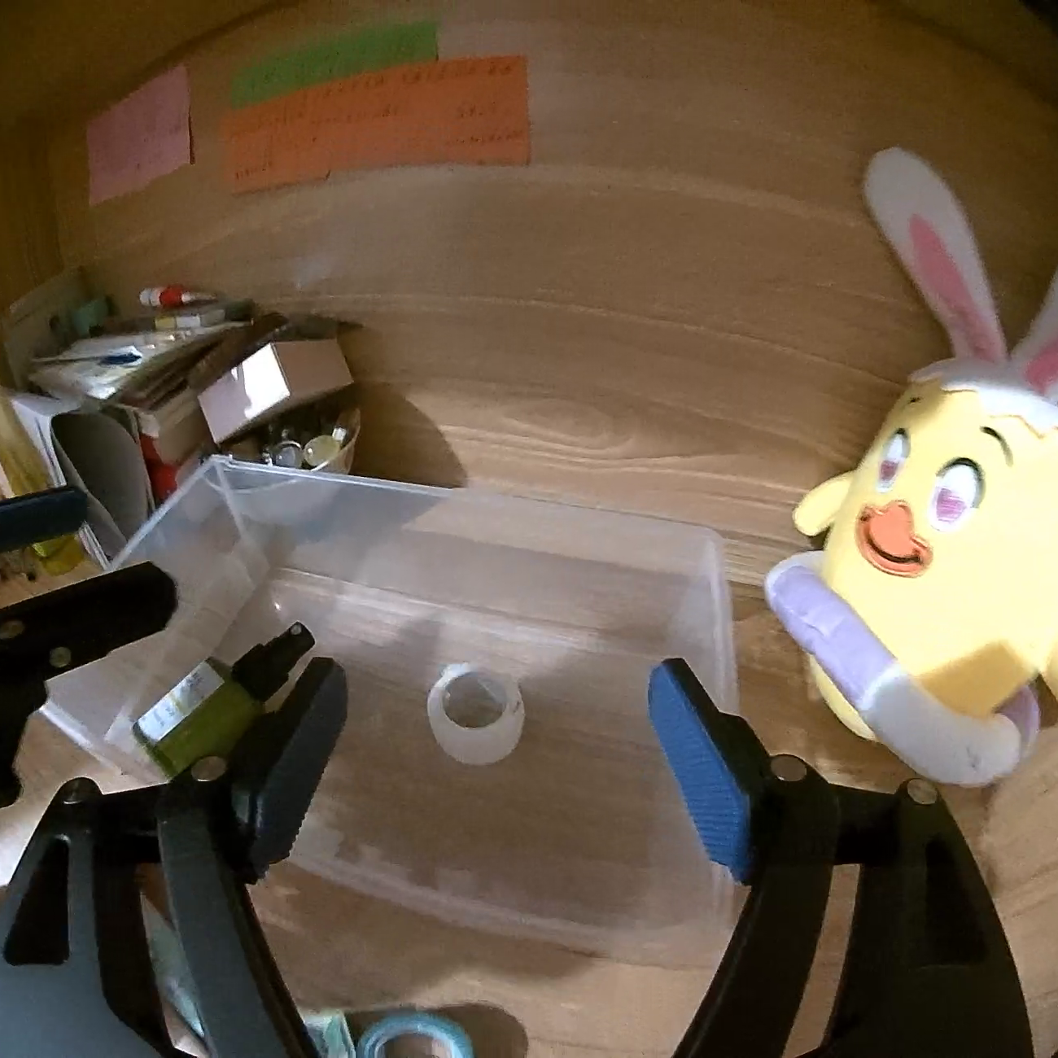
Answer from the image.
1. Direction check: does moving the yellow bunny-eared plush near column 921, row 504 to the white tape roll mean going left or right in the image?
left
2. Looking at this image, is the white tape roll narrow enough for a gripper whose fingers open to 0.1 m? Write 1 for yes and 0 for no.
1
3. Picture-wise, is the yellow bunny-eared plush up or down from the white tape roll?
up
